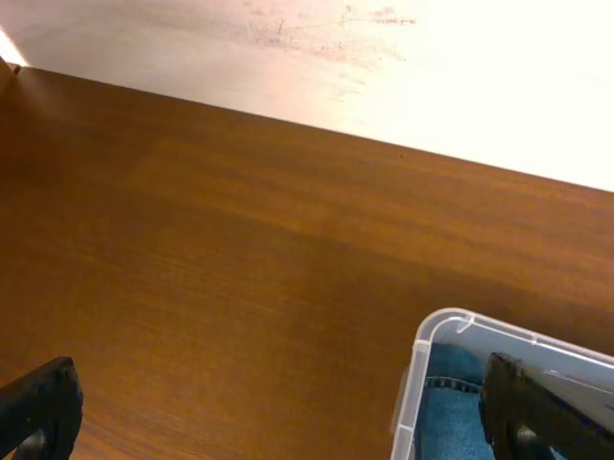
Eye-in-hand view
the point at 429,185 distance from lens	19.9 in
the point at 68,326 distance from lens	17.0 in
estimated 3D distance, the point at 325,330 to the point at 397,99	10.4 in
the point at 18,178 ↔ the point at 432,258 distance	20.8 in
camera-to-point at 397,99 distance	18.4 in
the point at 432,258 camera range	18.3 in
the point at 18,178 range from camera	20.5 in
